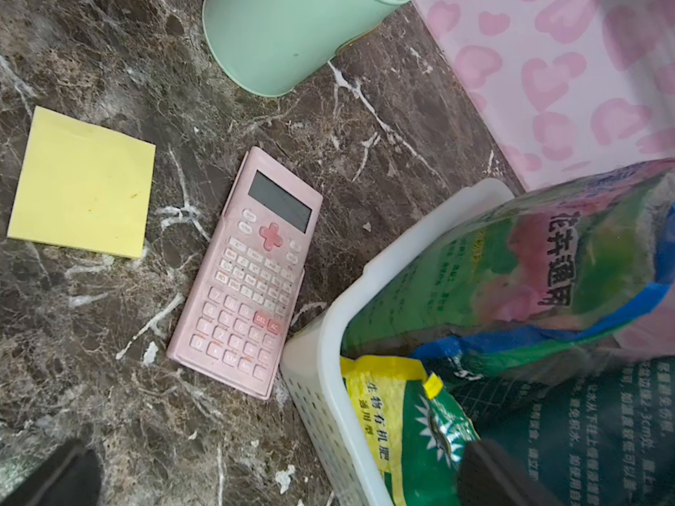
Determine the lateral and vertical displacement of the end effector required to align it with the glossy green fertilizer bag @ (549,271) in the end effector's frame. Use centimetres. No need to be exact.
Go 13 centimetres to the right and 3 centimetres down.

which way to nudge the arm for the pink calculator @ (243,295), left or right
It's left for the pink calculator @ (243,295).

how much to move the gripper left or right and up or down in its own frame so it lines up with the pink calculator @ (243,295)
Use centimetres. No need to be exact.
Aligning the claw with the pink calculator @ (243,295) in the tool frame takes 3 centimetres to the left and 10 centimetres down.

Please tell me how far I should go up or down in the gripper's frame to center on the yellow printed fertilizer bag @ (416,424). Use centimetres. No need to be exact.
Move 11 centimetres down.

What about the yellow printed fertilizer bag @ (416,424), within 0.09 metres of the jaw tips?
nope

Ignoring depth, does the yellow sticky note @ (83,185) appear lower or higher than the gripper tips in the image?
In the image, the yellow sticky note @ (83,185) appears higher than the gripper tips.

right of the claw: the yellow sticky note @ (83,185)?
nope

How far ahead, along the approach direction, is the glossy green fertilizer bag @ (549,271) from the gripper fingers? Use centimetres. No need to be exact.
Roughly 11 centimetres.

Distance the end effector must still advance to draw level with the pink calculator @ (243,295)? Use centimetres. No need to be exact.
The pink calculator @ (243,295) is 19 centimetres ahead.

